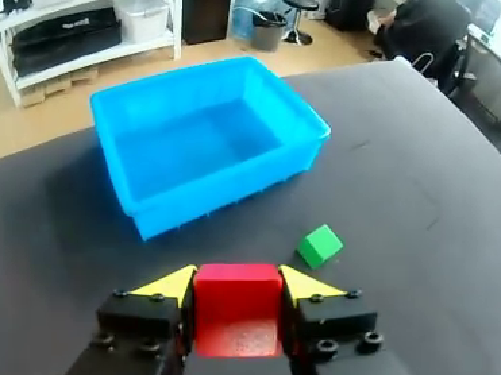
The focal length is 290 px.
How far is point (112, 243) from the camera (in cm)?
26.0
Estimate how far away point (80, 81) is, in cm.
152.8
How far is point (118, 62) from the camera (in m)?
1.688
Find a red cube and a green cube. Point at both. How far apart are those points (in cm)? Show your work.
Red cube: pixel (236, 308), depth ≈ 9.1 cm
Green cube: pixel (319, 244), depth ≈ 25.5 cm
Offset in the image plane ≈ 8.3 cm
Depth offset = 25.5 - 9.1 = 16.4 cm
Distance = sqrt(offset in the image plane^2 + depth offset^2) = sqrt(8.3^2 + 16.4^2) = 18.4 cm
